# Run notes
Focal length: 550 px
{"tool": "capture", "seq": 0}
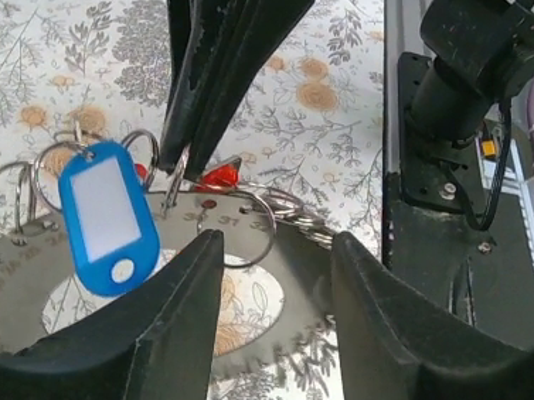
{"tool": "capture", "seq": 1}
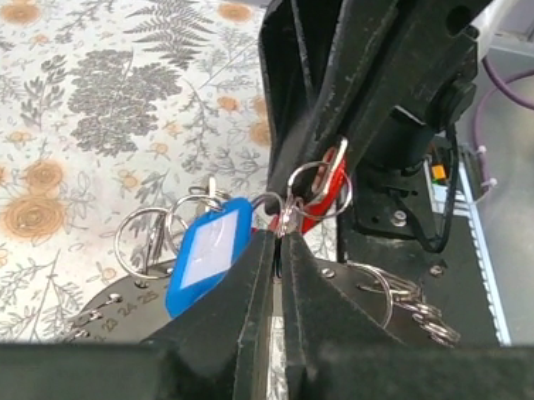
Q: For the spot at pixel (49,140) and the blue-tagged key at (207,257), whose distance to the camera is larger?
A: The spot at pixel (49,140).
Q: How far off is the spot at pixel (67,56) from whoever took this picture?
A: 0.553 metres.
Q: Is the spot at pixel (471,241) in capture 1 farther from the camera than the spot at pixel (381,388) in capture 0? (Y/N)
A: Y.
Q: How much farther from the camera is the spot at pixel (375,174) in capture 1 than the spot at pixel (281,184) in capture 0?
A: 0.067 metres.
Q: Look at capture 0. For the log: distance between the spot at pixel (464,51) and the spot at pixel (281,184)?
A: 0.170 metres.
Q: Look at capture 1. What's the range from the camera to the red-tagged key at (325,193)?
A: 0.163 metres.
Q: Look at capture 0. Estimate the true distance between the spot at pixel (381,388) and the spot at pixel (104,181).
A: 0.099 metres.
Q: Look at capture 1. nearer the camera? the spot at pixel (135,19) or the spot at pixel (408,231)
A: The spot at pixel (408,231).
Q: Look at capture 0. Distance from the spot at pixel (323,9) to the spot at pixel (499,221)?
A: 0.305 metres.
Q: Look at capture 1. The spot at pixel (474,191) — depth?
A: 0.522 metres.
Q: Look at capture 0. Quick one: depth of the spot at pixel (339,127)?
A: 0.485 metres.
